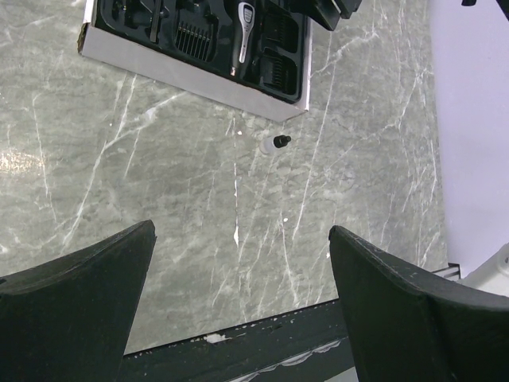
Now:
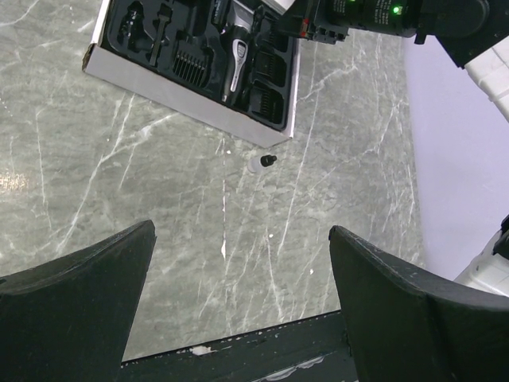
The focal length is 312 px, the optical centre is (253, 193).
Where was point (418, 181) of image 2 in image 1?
[441, 156]
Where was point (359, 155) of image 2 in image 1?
[378, 131]
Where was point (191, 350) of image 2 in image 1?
[205, 338]
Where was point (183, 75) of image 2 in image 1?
[187, 49]
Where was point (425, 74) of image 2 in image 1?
[453, 39]
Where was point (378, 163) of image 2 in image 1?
[399, 139]
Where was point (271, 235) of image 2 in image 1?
[286, 220]
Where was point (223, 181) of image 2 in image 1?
[235, 164]
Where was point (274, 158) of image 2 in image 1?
[288, 139]
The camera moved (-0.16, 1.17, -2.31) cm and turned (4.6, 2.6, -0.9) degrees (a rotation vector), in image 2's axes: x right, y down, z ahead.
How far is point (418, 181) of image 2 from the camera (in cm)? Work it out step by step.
Same point in image 1: (441, 156)
Lens distortion: small
With the camera's turn undone = (441, 156) rotated by (-4.6, -2.6, 0.9) degrees = (422, 185)
Parallax in x = 422 - 418 = 4 px, too small to triangulate
Estimated depth ≈ 82.3 cm
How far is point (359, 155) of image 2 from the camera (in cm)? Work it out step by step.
Same point in image 1: (378, 131)
Lens distortion: small
With the camera's turn undone = (378, 131) rotated by (-4.6, -2.6, 0.9) degrees = (361, 159)
Parallax in y = 159 - 155 = 4 px, too small to triangulate
Estimated depth ≈ 65.9 cm
